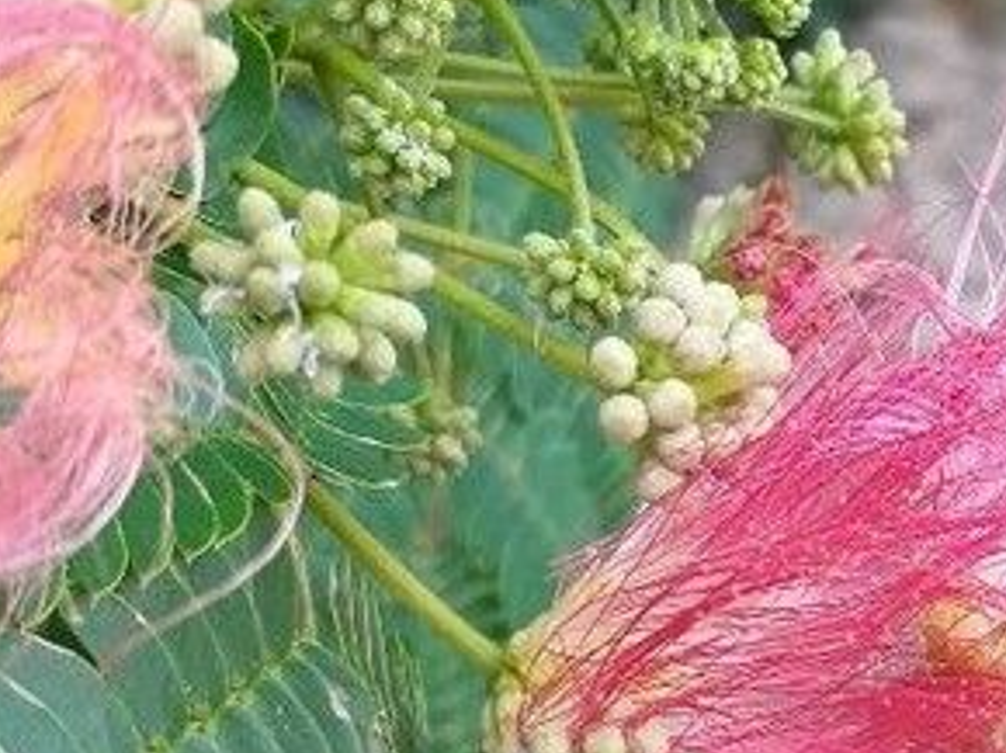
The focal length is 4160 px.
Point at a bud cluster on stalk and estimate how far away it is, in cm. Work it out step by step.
Pixel: (313, 293)
Edge pixels: (192, 248), (424, 334)
Size in pixels = sqrt((424 - 192)^2 + (334 - 248)^2) = 247 px
Actual size: about 1.4 cm
Distance = focal length * actual size / size in pixels = 4160 * 1.4 / 247 = 23.6 cm
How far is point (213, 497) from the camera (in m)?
0.24
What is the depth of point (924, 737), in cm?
25.9
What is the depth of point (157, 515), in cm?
24.0
